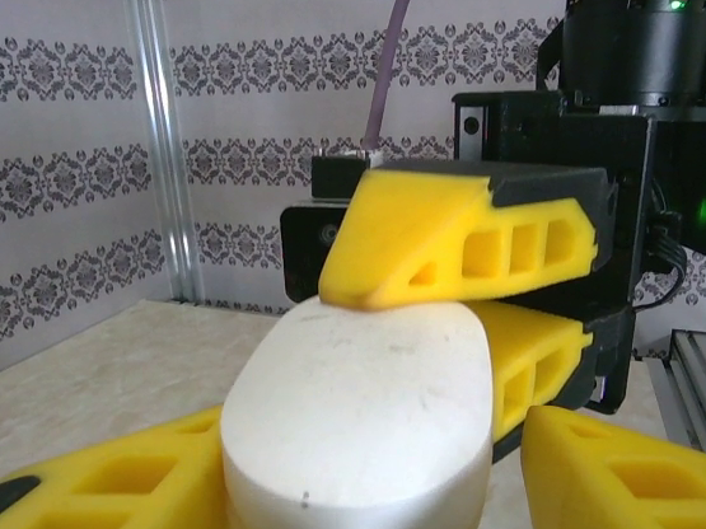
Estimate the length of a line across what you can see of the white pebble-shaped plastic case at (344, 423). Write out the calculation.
True size ≈ 3.7 cm
Endpoints: (221, 423), (490, 423)
Size in the image = 490 - 221 = 269 px
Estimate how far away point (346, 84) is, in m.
0.664
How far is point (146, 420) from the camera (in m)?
0.478
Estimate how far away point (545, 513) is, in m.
0.080
